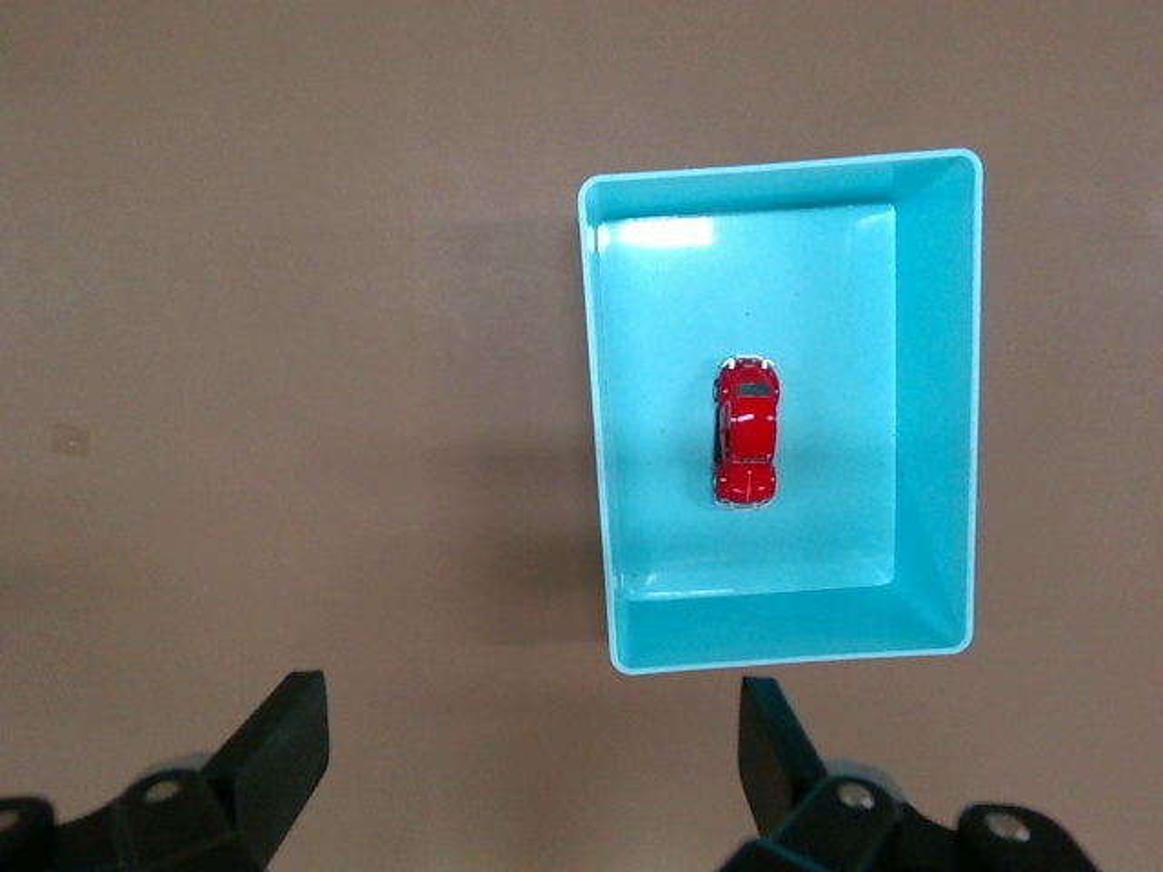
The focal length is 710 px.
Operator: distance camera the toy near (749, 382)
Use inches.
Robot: Somewhere near 19.9 in.
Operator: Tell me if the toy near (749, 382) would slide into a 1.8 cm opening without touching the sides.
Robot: No
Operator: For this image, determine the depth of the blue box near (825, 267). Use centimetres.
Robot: Roughly 52.2 cm.
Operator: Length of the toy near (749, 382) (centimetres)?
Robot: Approximately 11.0 cm.
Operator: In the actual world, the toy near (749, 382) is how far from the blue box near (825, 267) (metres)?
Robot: About 0.107 m, straight-line.
